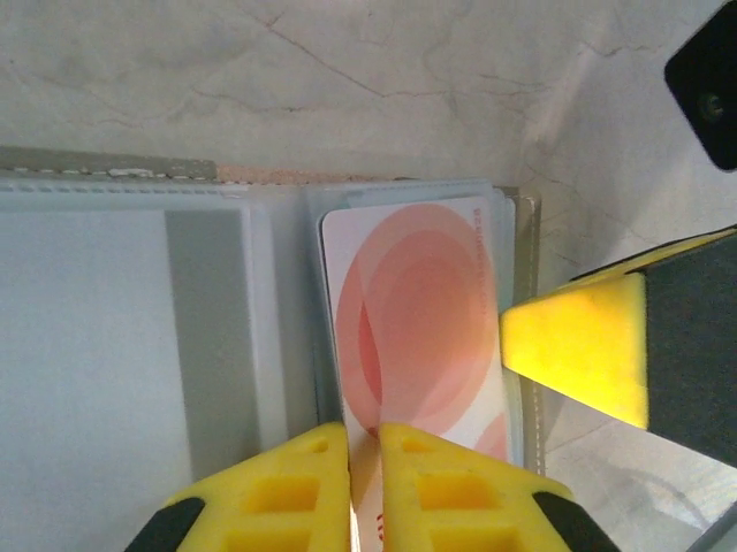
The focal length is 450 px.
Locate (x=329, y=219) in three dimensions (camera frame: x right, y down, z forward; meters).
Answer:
(-0.006, -0.012, 0.090)

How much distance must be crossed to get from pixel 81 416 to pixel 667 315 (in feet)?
0.377

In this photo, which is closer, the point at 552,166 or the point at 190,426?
the point at 190,426

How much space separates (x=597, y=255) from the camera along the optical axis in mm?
168

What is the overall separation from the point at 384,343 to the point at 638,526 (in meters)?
0.188

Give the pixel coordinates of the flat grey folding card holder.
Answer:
(115, 368)

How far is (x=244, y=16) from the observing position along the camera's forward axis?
0.089 metres

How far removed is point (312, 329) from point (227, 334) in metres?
0.018

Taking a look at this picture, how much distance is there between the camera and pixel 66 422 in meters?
0.071

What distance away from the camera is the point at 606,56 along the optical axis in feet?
0.537

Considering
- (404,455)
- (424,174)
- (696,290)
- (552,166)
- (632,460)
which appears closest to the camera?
(404,455)

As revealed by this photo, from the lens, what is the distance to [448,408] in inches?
4.34

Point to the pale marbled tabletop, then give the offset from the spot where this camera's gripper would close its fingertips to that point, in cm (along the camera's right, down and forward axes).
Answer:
(346,69), offset (-0.4, -8.3, 1.0)

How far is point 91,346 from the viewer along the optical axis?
0.072m

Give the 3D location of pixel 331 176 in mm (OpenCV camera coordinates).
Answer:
(-7, -23, 102)

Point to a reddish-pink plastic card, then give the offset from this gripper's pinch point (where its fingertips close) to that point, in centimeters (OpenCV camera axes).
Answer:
[415,328], offset (1.1, -2.4, 1.0)

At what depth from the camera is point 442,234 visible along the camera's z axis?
0.346 feet

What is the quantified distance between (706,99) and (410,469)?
150 millimetres

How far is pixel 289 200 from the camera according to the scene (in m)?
0.092

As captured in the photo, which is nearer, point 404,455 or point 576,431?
point 404,455
